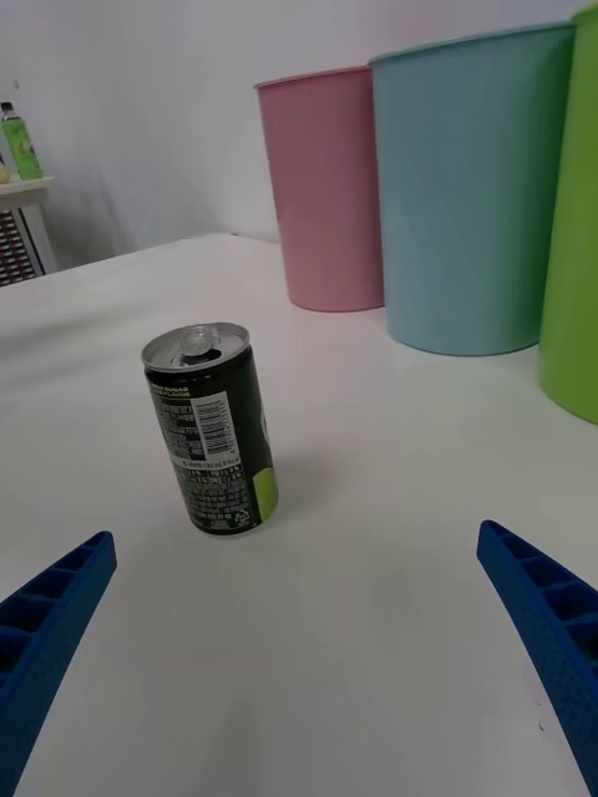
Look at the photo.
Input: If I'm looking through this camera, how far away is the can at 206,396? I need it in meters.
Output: 0.218
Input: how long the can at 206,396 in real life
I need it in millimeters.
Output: 110
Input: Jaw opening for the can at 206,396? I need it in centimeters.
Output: 5.0
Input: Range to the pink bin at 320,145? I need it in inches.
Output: 17.5
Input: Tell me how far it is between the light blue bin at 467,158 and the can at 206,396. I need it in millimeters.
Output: 255
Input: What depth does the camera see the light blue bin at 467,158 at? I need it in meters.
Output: 0.332
